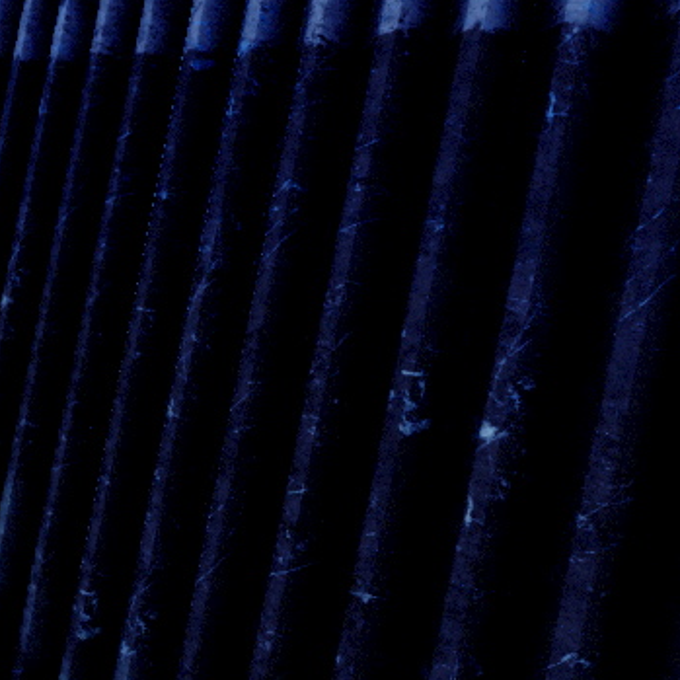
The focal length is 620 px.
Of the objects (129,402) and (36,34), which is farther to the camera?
(36,34)

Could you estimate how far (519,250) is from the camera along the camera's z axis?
121 inches

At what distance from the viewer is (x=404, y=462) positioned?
332cm

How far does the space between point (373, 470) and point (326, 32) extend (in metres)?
2.58

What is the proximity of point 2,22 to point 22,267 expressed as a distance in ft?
7.63

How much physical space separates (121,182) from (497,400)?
3.07 m

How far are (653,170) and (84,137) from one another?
3.90 metres

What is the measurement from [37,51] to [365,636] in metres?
5.15

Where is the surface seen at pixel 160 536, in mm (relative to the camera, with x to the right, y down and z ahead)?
(-1175, 1270, 4039)

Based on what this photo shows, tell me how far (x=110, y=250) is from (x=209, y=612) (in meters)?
2.55

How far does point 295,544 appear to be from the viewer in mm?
3564

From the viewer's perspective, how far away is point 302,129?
371 centimetres

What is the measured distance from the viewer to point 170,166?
418 cm

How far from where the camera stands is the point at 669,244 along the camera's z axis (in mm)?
2806

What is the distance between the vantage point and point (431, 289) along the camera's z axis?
3274 mm

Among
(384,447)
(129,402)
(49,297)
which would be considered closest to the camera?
(384,447)

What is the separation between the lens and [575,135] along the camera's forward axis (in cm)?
303

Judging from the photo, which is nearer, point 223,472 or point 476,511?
point 476,511

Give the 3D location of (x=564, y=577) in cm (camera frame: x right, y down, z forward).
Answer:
(100, 106, 291)

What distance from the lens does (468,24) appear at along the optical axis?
3.26 m

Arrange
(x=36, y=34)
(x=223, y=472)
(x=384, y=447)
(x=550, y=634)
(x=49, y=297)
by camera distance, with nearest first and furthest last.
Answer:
(x=550, y=634)
(x=384, y=447)
(x=223, y=472)
(x=49, y=297)
(x=36, y=34)

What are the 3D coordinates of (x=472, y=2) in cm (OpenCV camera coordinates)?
(69, -178, 325)

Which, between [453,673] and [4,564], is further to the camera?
[4,564]
